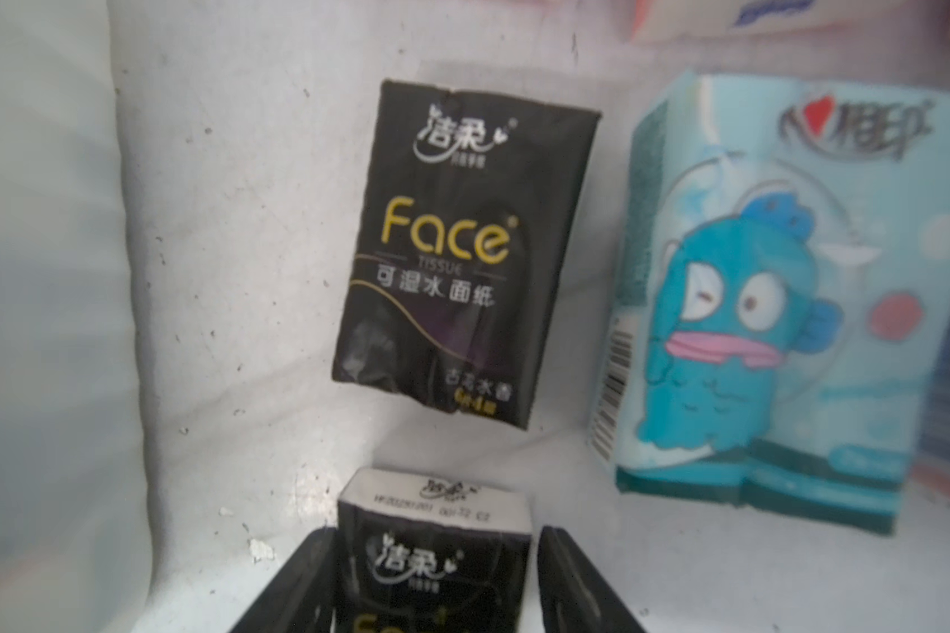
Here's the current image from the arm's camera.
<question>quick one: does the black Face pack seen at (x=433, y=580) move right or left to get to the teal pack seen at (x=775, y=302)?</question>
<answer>right</answer>
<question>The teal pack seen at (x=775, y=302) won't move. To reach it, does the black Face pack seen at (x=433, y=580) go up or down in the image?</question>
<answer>up</answer>
